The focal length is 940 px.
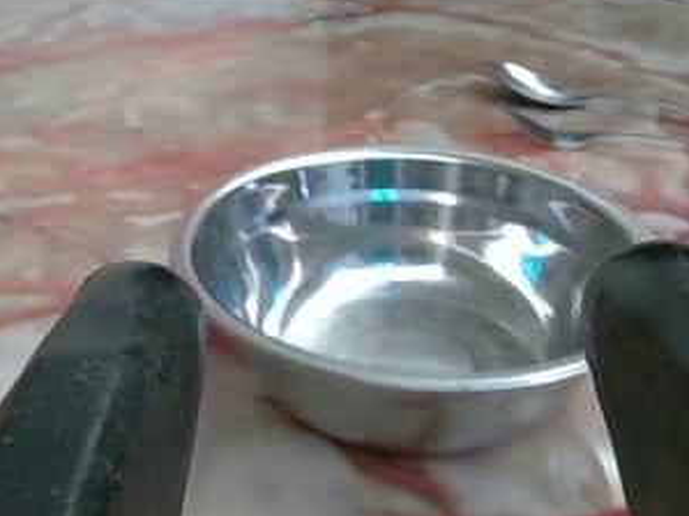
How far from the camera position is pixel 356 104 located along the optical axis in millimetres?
540

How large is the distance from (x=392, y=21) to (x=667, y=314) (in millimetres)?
662

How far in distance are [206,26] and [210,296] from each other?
46.2cm

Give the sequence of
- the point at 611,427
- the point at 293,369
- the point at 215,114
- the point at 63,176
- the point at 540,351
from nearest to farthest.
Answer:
the point at 611,427 → the point at 293,369 → the point at 540,351 → the point at 63,176 → the point at 215,114

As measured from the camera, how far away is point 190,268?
27.3cm

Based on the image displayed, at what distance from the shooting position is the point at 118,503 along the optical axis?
0.064m

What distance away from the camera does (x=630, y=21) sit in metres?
0.748

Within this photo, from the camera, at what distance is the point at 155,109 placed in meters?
0.526

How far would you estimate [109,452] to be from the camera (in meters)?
0.066

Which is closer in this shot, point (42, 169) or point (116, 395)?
point (116, 395)

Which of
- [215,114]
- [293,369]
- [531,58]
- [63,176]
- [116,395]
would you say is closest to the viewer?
[116,395]

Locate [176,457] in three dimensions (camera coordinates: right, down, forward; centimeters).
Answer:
(-1.6, 1.9, 8.7)

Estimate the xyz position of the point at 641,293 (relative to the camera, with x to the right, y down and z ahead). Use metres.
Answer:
(0.030, 0.004, 0.094)

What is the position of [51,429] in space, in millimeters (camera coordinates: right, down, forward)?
(-21, 12, 67)

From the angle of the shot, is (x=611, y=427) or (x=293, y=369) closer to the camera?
(x=611, y=427)

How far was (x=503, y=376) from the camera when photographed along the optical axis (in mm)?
237

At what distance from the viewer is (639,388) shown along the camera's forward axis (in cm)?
9.2

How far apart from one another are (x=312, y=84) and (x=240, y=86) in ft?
0.144

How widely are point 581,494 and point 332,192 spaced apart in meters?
0.137

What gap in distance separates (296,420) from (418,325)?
0.061 m

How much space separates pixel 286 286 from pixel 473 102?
0.873 ft

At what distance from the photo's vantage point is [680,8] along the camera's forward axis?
798 mm

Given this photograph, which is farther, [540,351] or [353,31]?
[353,31]
